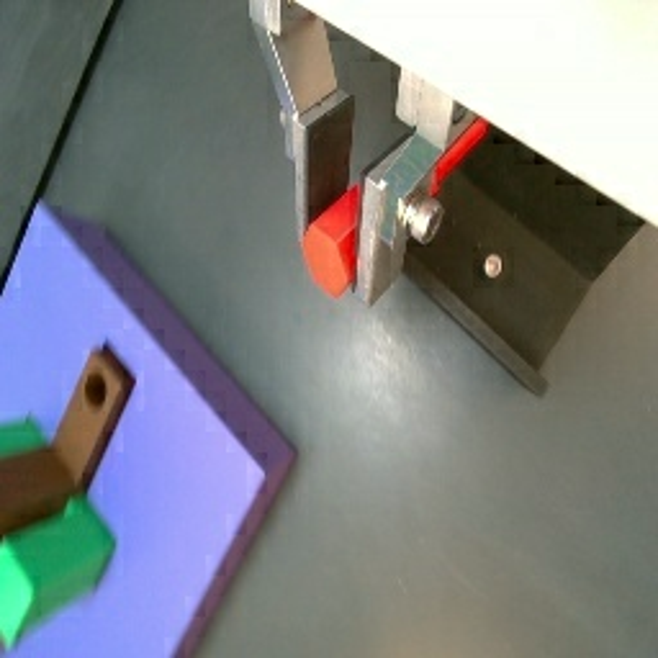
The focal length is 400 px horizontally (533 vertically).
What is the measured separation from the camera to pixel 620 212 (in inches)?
7.79

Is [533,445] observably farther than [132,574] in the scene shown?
No

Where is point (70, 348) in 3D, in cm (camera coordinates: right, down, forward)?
(-17.7, 0.9, 28.1)

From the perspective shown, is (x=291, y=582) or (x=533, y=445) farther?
(x=291, y=582)

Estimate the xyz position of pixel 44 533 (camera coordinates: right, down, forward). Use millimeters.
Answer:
(-166, 91, 240)

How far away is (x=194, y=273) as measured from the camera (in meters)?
0.31

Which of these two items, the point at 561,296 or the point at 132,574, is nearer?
the point at 561,296

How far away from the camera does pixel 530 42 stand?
0.06 m

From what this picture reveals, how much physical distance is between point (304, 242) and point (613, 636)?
23.9 centimetres

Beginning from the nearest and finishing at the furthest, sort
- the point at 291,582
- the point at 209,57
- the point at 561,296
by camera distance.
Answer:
the point at 561,296
the point at 291,582
the point at 209,57

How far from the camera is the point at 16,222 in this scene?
0.36 meters

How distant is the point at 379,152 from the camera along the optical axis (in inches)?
10.66

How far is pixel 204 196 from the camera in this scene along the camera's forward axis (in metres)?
0.31

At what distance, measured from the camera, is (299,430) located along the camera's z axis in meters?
0.28

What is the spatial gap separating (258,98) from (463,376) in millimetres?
210

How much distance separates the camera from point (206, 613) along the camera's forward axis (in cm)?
27.8

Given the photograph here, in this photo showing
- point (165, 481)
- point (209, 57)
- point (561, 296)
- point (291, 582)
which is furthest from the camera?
point (209, 57)

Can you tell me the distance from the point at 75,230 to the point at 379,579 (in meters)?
0.29

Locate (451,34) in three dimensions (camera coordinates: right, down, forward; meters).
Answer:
(0.023, -0.039, 0.070)

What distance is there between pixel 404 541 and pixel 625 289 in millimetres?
172

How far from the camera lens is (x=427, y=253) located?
25.2 cm

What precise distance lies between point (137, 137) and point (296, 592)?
298mm

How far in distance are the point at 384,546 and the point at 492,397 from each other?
10.0 centimetres
